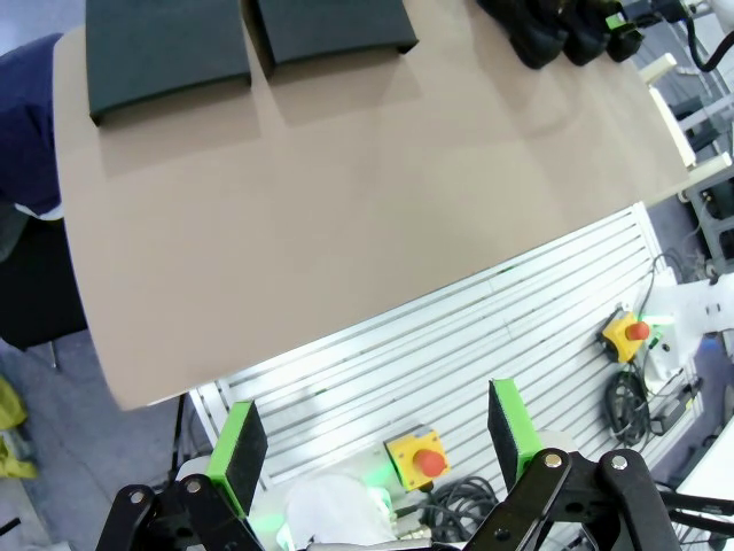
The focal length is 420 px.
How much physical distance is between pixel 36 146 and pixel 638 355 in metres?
1.455

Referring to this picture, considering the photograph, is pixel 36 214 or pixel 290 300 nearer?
pixel 290 300

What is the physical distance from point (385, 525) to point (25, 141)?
41.76 inches

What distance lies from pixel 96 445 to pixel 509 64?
5.251 ft

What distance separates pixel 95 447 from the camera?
113.4cm

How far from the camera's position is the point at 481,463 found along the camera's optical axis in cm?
66.6

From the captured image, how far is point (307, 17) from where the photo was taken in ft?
1.578

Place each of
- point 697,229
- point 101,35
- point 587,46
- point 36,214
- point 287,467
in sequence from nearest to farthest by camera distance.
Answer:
point 101,35 → point 287,467 → point 587,46 → point 36,214 → point 697,229

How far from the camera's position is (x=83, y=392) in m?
1.156

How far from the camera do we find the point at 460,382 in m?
0.680

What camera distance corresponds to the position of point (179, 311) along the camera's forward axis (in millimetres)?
458

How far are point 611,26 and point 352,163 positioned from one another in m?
0.566

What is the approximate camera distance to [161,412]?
1.213 meters

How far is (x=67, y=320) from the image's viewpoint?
0.852 m

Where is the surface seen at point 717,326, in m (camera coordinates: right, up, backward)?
(0.696, -0.087, -0.623)

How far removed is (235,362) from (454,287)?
0.395 metres

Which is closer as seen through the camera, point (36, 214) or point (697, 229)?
point (36, 214)

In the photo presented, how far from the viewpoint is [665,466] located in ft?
5.558

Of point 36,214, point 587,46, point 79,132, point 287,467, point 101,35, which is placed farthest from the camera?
point 36,214

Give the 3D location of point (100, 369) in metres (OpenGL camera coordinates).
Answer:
(-0.913, -0.291, -1.183)

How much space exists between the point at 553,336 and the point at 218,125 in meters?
0.679

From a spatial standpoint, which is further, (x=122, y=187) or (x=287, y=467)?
(x=287, y=467)

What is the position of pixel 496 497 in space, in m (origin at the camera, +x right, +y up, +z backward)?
(0.221, -0.377, -0.643)
